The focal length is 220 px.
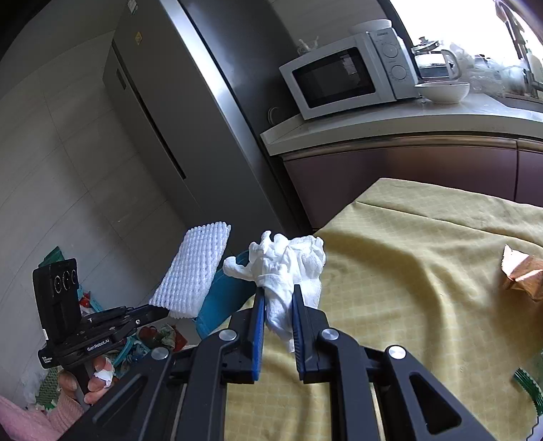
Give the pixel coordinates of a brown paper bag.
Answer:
(528,275)

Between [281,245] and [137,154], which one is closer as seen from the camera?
[281,245]

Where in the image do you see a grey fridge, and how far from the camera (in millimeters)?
[156, 117], 832 millimeters

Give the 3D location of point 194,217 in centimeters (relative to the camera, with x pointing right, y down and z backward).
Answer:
(-46.7, -2.0, -127.2)

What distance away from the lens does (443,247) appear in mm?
196

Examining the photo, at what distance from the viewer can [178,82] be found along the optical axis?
2.027 ft

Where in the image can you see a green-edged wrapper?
(528, 386)

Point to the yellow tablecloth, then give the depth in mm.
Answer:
[417,278], 181 mm

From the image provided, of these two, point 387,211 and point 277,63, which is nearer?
point 387,211

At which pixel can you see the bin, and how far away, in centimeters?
(224, 296), 47.7 centimeters

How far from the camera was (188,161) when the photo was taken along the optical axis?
2.973 ft

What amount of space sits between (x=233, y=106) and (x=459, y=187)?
697 mm

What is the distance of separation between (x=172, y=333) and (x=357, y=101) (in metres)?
1.57

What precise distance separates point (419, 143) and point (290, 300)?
0.51 meters

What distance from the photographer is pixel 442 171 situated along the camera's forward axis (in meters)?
0.41

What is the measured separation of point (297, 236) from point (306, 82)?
0.60 m

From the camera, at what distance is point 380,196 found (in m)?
0.34

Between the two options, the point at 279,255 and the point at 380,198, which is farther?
the point at 380,198

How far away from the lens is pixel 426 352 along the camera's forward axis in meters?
0.12

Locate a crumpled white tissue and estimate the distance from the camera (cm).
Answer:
[285,268], 12.5 cm

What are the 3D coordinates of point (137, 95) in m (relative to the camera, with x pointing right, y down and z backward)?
(-0.662, -0.636, -0.811)

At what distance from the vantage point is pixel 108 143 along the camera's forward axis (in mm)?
1061

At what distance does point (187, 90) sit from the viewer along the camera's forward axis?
62.7 cm
